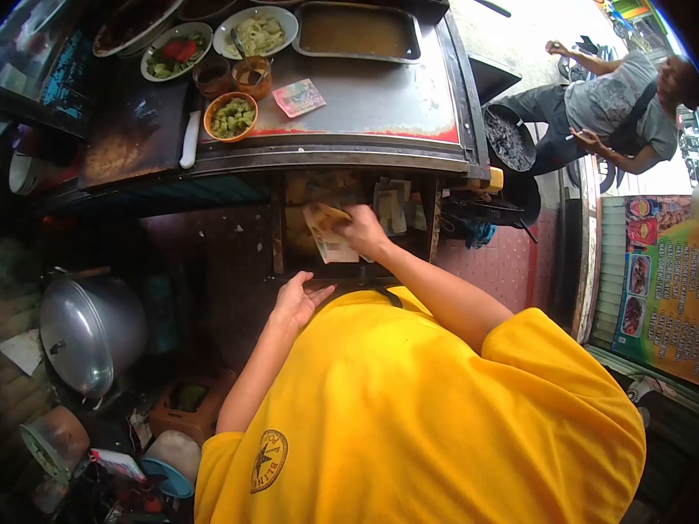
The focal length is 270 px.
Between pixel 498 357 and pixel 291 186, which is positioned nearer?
pixel 498 357

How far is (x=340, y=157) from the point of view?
1.384 feet

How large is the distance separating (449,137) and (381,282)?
0.336m

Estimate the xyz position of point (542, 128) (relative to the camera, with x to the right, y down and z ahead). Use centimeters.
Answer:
(151.8, -104.7, 149.5)

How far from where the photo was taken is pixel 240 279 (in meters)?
1.207

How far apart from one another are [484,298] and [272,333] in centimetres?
34.6

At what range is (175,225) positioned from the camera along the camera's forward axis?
113.7cm

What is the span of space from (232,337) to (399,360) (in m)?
1.119

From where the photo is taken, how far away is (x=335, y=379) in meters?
0.258

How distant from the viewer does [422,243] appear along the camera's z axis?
2.043 feet

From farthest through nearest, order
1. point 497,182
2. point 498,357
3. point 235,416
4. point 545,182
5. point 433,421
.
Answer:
point 545,182
point 497,182
point 235,416
point 498,357
point 433,421

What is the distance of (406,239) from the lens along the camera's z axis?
25.48 inches

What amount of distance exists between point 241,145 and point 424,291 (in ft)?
1.277

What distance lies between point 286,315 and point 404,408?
0.987ft

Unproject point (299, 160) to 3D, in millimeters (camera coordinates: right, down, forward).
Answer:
(-79, -165, 409)

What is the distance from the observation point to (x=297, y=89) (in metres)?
0.400

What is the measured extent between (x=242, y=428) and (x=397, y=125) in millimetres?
569

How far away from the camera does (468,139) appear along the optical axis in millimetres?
466

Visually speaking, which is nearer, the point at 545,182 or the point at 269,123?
the point at 269,123

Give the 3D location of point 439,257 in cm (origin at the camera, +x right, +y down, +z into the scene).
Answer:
(48.6, -2.6, 140.0)

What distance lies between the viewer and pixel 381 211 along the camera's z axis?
59.9 centimetres

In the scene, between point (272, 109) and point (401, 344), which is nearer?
point (401, 344)

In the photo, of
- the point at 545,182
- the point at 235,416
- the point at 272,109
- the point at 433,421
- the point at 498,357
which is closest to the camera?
the point at 433,421
